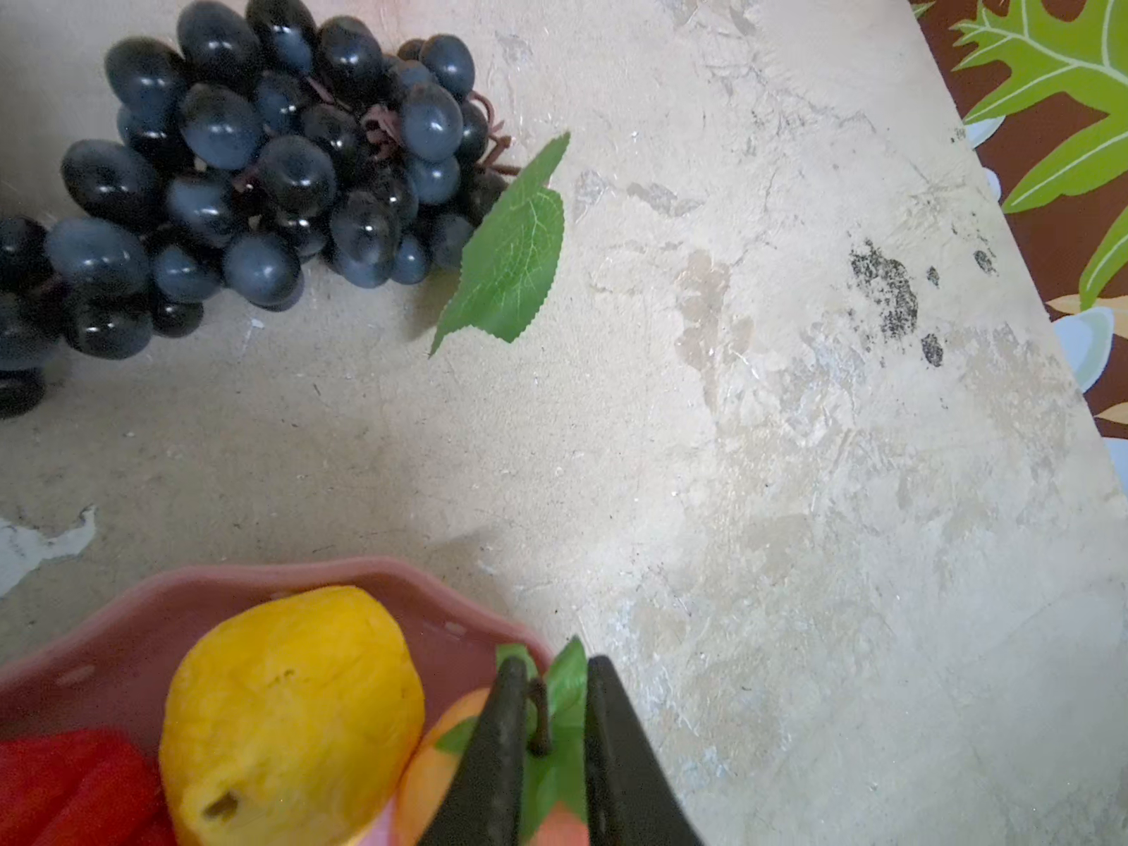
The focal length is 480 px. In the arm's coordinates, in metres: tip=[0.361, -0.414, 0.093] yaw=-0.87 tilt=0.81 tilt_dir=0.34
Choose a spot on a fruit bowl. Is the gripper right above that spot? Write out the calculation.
Fruit bowl: at (95, 679)
Where the gripper would land: (545, 680)
Error right in the image ~ -0.098 m
Error up in the image ~ -0.004 m
Image right, in the arm's axes = (cos(yaw), sin(yaw)) = (cos(-0.87), sin(-0.87)) = (0.645, -0.764)
Image up, in the arm's axes = (-sin(yaw), cos(yaw)) = (0.764, 0.645)
Move = error right * image right + error up * image up = -0.098 * (0.645, -0.764) + (-0.004) * (0.764, 0.645) = (-0.066, 0.072) m
Goal = tip + move = (0.361, -0.414) + (-0.066, 0.072) = (0.295, -0.342) m
Length of the move = sqrt((-0.066)**2 + 0.072**2) = 0.098 m
Lined up (within 0.02 m)? 0.098 >= 0.02, so no
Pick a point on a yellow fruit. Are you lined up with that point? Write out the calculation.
Yellow fruit: at (292, 712)
Where the gripper would land: (545, 680)
Error right in the image ~ -0.048 m
Error up in the image ~ -0.004 m
Image right, in the arm's axes = (cos(yaw), sin(yaw)) = (cos(-0.87), sin(-0.87)) = (0.645, -0.764)
Image up, in the arm's axes = (-sin(yaw), cos(yaw)) = (0.764, 0.645)
Move = error right * image right + error up * image up = -0.048 * (0.645, -0.764) + (-0.004) * (0.764, 0.645) = (-0.034, 0.034) m
Goal = tip + move = (0.361, -0.414) + (-0.034, 0.034) = (0.327, -0.380) m
Length of the move = sqrt((-0.034)**2 + 0.034**2) = 0.048 m
Lined up (within 0.02 m)? 0.048 >= 0.02, so no
